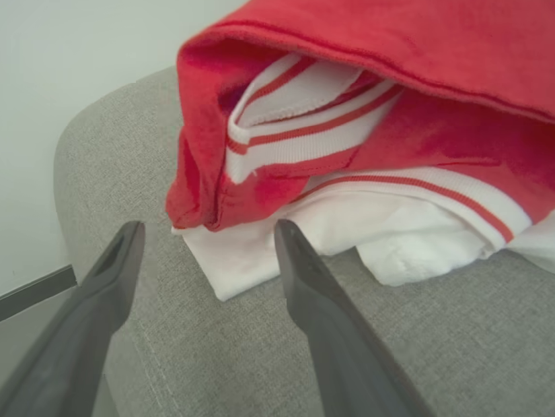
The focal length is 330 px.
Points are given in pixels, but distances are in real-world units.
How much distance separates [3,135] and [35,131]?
0.037m

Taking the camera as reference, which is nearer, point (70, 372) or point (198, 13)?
point (70, 372)

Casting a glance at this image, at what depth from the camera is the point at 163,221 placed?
16.7 cm

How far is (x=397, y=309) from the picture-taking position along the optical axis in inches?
5.36

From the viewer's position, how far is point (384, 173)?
13.6 cm

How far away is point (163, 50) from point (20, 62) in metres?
0.163

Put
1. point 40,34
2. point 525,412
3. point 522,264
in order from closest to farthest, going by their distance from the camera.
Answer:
point 525,412, point 522,264, point 40,34

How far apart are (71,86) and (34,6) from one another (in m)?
0.087

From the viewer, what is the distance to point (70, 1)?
0.313 m

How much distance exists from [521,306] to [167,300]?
14.2 centimetres

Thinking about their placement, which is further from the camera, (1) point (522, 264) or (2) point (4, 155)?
(2) point (4, 155)

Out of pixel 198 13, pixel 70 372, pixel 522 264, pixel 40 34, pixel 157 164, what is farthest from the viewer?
pixel 198 13

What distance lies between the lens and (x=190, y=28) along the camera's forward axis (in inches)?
15.82

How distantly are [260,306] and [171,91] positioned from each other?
7.87 inches

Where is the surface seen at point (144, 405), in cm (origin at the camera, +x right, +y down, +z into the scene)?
(-5.5, 8.3, 12.6)

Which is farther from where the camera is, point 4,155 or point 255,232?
point 4,155

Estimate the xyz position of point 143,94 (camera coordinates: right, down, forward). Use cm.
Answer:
(-11.1, -9.6, 26.2)

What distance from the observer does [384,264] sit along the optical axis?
136 millimetres

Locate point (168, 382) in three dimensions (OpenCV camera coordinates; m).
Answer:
(-0.043, 0.070, 0.123)

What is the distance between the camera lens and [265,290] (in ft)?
0.440

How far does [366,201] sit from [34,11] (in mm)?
382

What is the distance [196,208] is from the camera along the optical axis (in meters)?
0.120

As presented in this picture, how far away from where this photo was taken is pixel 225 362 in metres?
0.121
